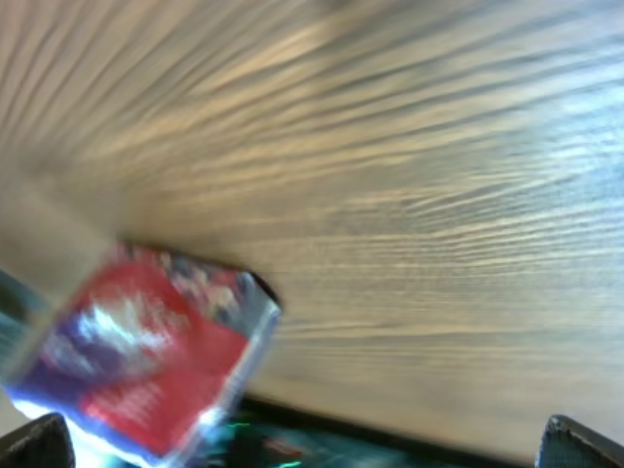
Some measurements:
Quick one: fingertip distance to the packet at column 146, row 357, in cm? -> About 21.1 centimetres.
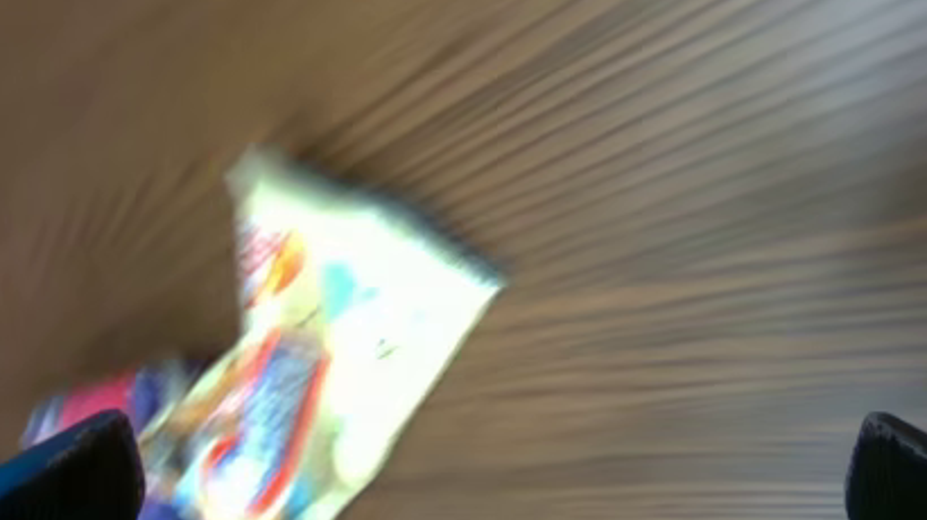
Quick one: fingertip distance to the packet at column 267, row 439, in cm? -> About 26.8 centimetres.
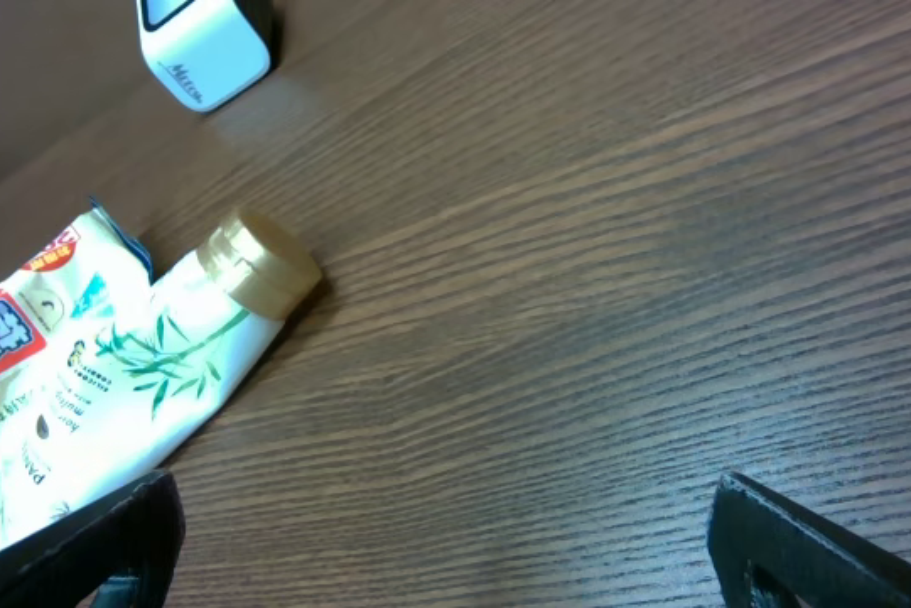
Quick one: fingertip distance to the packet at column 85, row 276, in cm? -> About 31.8 centimetres.
